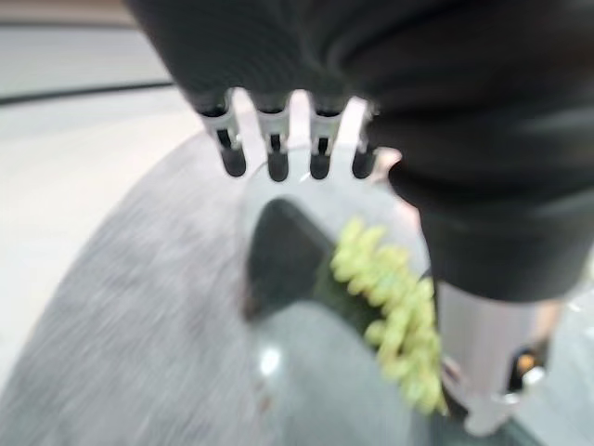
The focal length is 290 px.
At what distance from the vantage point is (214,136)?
12.4 cm

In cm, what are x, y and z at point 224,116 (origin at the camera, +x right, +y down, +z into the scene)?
(-3.1, -4.8, 11.4)

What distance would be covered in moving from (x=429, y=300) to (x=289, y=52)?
0.367 meters

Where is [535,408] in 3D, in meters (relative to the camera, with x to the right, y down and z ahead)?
(0.314, 0.226, 0.392)

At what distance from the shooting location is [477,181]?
66mm

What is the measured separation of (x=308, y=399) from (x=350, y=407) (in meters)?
0.046

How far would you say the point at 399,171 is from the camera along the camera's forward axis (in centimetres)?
6.2

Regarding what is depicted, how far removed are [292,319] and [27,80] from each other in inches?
48.26

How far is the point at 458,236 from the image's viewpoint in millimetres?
68

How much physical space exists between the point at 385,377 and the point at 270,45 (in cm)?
32.3

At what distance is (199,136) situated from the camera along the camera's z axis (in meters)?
1.112

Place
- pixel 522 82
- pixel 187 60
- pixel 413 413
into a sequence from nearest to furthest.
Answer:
pixel 522 82, pixel 187 60, pixel 413 413

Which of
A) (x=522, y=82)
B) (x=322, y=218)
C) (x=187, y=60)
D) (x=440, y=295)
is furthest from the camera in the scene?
(x=322, y=218)

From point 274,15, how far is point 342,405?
0.266 m

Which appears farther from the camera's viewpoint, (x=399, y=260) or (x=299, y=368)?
(x=399, y=260)

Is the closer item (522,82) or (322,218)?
(522,82)

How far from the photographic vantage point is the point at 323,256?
400 mm

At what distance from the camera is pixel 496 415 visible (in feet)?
0.531

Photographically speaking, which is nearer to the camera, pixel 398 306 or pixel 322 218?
pixel 398 306

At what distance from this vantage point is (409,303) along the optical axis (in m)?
0.355

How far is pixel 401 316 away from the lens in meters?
0.340

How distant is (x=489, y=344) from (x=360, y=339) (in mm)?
203

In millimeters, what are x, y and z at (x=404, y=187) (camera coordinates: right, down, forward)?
(22, -11, 62)
